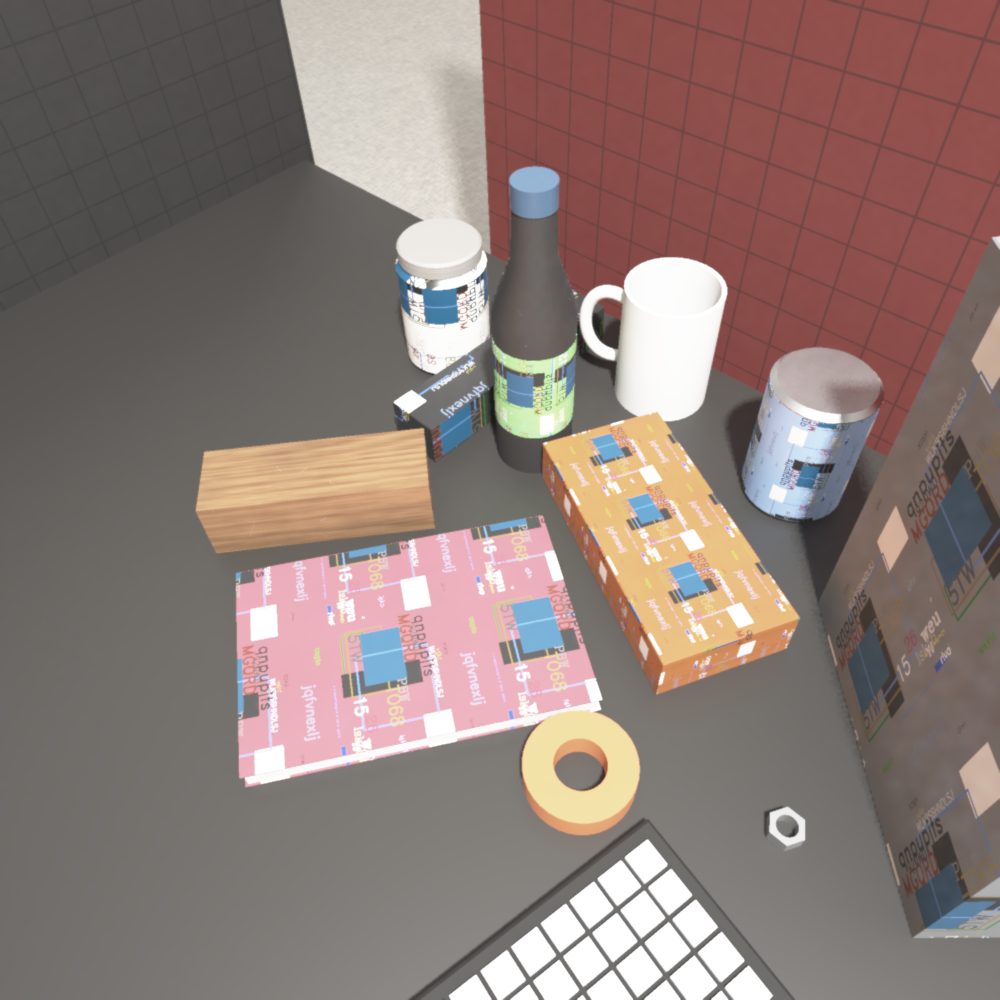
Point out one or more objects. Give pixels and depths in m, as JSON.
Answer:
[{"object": "bottle", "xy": [533, 327], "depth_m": 0.553}, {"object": "mug", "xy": [662, 343], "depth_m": 0.633}]

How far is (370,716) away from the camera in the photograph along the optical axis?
517 mm

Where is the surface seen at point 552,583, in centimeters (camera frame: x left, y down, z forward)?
(-3.6, 5.7, 57.6)

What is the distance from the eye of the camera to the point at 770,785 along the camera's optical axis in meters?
0.50

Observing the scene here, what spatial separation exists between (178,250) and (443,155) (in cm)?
169.1

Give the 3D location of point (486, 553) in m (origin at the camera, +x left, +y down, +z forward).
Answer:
(0.010, 0.038, 0.594)

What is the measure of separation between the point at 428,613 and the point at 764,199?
68.7cm

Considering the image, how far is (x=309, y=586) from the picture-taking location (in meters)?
0.58

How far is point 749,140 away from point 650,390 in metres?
0.45

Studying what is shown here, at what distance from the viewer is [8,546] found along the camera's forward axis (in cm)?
63.0

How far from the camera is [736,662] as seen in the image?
0.54 meters

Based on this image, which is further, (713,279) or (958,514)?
(713,279)

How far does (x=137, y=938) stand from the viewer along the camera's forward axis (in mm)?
454

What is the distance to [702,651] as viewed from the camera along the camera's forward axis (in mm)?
511

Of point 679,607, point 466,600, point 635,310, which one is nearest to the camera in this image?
point 679,607

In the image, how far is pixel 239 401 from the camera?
2.377ft

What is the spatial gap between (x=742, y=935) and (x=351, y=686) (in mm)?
263

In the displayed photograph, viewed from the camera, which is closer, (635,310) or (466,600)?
(466,600)
